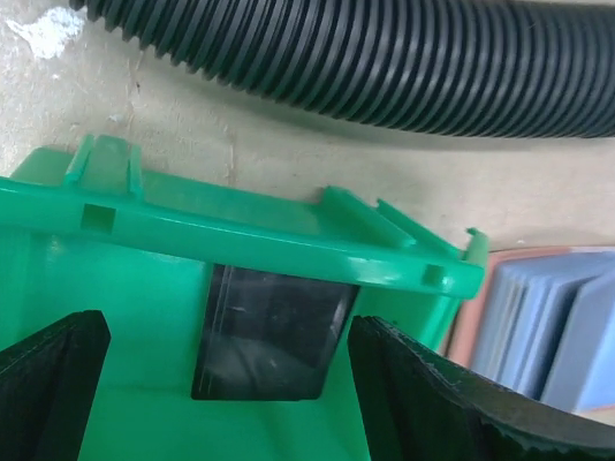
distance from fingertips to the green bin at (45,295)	8.8 centimeters
